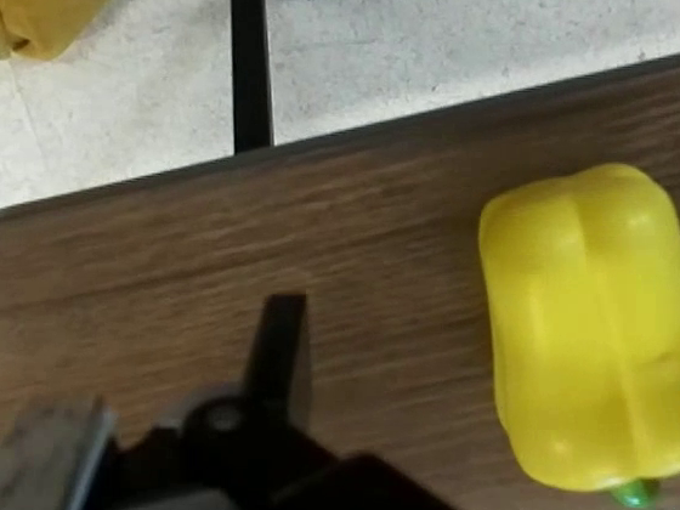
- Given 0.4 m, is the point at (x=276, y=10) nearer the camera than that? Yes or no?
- No.
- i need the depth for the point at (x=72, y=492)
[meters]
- About 0.101 m.
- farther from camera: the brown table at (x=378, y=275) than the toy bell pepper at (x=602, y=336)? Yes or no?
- Yes.
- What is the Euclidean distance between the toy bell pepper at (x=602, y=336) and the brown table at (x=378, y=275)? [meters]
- About 0.073 m.
